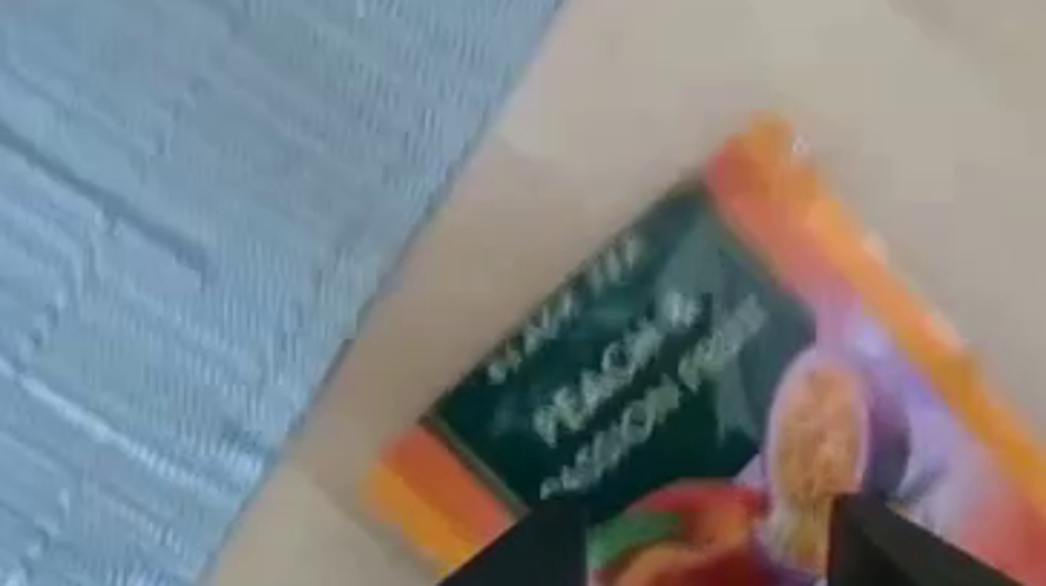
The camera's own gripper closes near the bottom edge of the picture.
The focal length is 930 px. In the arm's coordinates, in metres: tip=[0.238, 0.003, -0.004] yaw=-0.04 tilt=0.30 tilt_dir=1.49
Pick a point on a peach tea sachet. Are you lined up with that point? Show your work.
Peach tea sachet: pixel (662, 369)
Going straight down, the gripper lands at: (719, 539)
Error right in the picture ≈ -0.007 m
Error up in the picture ≈ 0.021 m
Picture right, in the arm's axes = (cos(yaw), sin(yaw)) = (cos(-0.04), sin(-0.04)) = (0.999, -0.040)
Picture up, in the arm's axes = (-sin(yaw), cos(yaw)) = (0.040, 0.999)
Move = error right · picture right + error up · picture up = -0.007 · (0.999, -0.040) + 0.021 · (0.040, 0.999) = (-0.006, 0.021) m
New position = tip + move = (0.238, 0.003) + (-0.006, 0.021) = (0.232, 0.024) m
Distance to move = √((-0.006)² + 0.021²) = 0.022 m
Lined up (within 0.02 m)? 0.022 ≥ 0.02, so no
